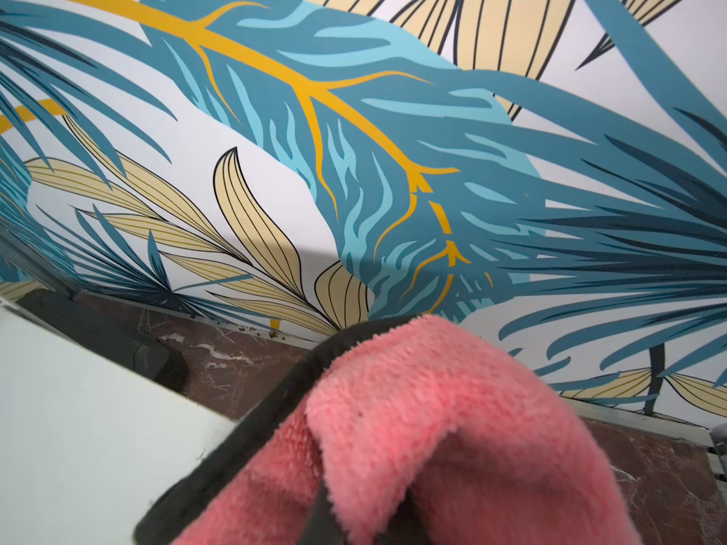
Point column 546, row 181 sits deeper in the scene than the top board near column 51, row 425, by 103 millimetres.
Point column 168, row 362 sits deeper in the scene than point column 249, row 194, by 130 millimetres.
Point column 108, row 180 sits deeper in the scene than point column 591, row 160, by 157 millimetres.
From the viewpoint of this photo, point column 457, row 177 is 264 millimetres away.
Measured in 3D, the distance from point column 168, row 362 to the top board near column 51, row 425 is 366 millimetres.
